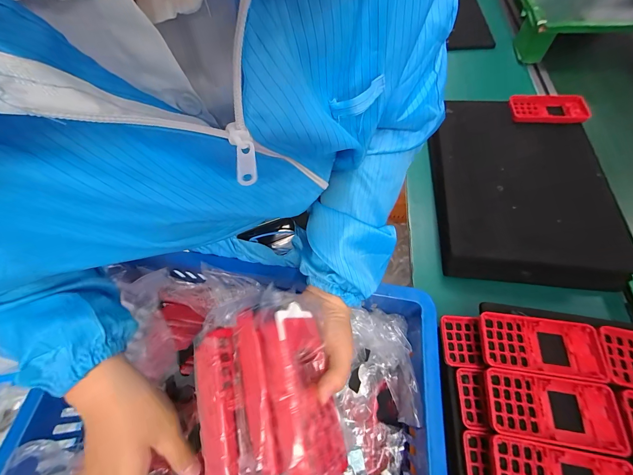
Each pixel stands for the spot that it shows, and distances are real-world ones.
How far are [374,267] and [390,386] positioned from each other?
0.689 feet

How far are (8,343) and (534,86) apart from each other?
0.982 metres

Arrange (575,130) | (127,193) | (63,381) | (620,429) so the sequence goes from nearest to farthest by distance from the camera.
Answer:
1. (127,193)
2. (63,381)
3. (620,429)
4. (575,130)

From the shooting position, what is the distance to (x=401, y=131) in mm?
271

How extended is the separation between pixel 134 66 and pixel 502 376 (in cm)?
42.1

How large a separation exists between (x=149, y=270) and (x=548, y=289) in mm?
612

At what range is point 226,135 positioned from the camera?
0.132m

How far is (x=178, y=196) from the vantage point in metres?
0.190

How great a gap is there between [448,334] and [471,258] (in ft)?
0.383

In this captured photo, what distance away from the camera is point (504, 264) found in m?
0.418

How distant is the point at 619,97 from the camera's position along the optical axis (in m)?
0.610

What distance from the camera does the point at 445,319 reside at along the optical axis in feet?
1.229

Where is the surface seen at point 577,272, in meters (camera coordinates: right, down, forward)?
(0.381, 0.051, 0.406)

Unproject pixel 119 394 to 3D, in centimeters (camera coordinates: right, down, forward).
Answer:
(-17.2, 13.7, 24.5)

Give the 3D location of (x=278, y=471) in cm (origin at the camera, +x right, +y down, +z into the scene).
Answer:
(-2.8, 17.0, 20.3)

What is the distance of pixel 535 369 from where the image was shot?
12.35 inches

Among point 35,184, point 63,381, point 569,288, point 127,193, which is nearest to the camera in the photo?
point 35,184

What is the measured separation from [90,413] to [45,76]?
27.7 cm

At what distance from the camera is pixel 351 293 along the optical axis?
298 mm

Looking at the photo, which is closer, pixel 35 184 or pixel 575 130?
pixel 35 184

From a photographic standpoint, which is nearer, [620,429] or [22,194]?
[22,194]

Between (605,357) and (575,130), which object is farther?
(575,130)

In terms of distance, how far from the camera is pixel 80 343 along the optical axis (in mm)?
242
